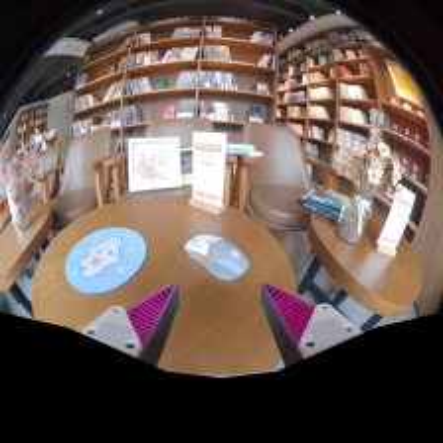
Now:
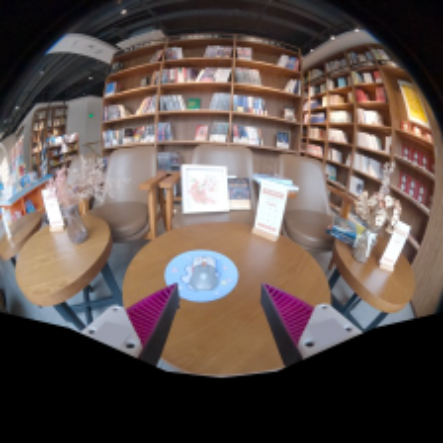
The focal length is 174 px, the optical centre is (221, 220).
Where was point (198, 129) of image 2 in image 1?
[165, 109]
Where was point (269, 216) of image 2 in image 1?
[208, 180]
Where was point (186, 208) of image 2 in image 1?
[133, 186]
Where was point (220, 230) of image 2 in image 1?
[150, 203]
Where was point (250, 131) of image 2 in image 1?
[218, 107]
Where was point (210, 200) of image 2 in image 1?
[160, 176]
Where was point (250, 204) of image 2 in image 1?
hidden
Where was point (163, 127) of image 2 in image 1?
[128, 110]
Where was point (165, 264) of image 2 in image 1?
[73, 244]
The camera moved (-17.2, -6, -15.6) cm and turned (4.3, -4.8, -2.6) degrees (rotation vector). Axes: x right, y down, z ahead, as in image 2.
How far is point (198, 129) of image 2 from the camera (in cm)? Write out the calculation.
Match in image 1: (165, 109)
Lens distortion: too large to triangulate
Estimated depth ≈ 197.6 cm
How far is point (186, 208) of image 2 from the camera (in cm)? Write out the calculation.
Match in image 1: (133, 186)
Lens distortion: too large to triangulate
Estimated depth ≈ 100.1 cm
